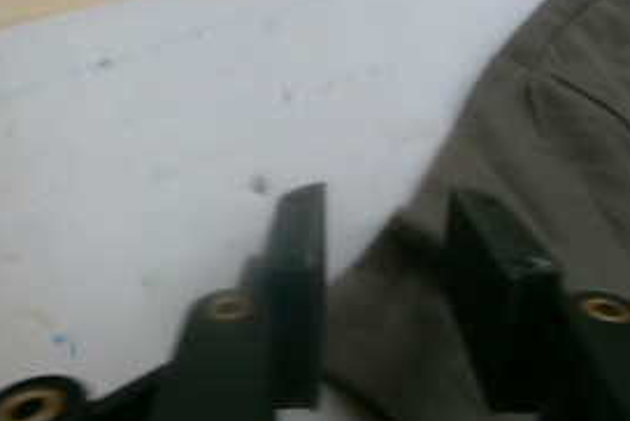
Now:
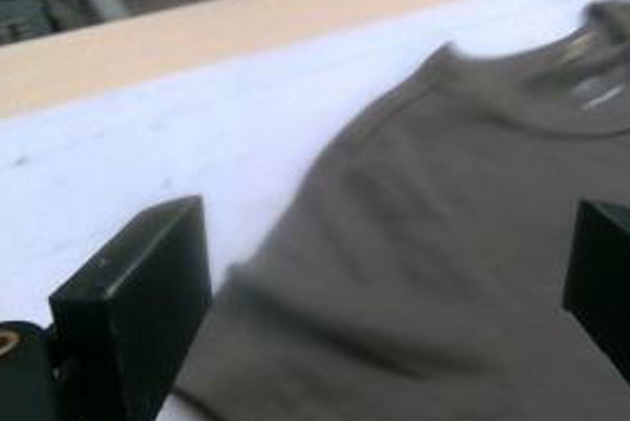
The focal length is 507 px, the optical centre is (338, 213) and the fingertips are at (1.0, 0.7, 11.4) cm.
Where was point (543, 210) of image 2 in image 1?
out of view
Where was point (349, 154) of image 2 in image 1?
[525, 66]
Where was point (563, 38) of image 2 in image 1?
out of view
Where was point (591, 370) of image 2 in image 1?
out of view
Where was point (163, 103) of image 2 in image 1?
out of view
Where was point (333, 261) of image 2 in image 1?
[516, 209]
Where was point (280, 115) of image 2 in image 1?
[426, 12]
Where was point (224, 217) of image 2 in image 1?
[365, 144]
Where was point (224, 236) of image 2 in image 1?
[368, 169]
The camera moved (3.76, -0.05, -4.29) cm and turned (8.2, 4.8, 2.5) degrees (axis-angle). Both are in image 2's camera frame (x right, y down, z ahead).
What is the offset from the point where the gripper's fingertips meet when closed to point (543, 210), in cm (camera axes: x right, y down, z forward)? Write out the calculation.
In image 1: out of view, so can't triangulate
Depth by eye ≈ 19.7 cm
Right of the camera = (x − centre x) × depth / focal length = (543 − 338) × 19.7 / 507 = 8.0 cm
Down from the camera = (y − centre y) × depth / focal length = (210 − 213) × 19.7 / 507 = -0.1 cm
From the fingertips = (right, down, depth) − fingertips = (8.0, -0.1, 19.7) − (1.0, 0.7, 11.4) = (7.0, -0.8, 8.3) cm
Between the fingers? no
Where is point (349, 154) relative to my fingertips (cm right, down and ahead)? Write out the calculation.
In image 1: (525, 66)
Lens distortion: small
With the camera's turn undone = (525, 66) rotated by (-8.2, -4.8, -2.5) degrees = (469, 138)
Disparity in x = 469 − 349 = 120 px
Pixels from centre = 469 − 338 = 131 px
Depth = (focal length × move right − pixels from centre × move ahead) / disparity = (507 × 3.76 − 131 × (-4.29)) / 120 = (1906.32 − (-561.99)) / 120 = 2468.31 / 120 = 20.6 cm
Right of the camera = (x − centre x) × depth / focal length = (349 − 338) × 20.6 / 507 = 0.4 cm
Down from the camera = (y − centre y) × depth / focal length = (154 − 213) × 20.6 / 507 = -2.4 cm
From the fingertips = (right, down, depth) − fingertips = (0.4, -2.4, 20.6) − (1.0, 0.7, 11.4) = (-0.6, -3.1, 9.2) cm
Between the fingers? no
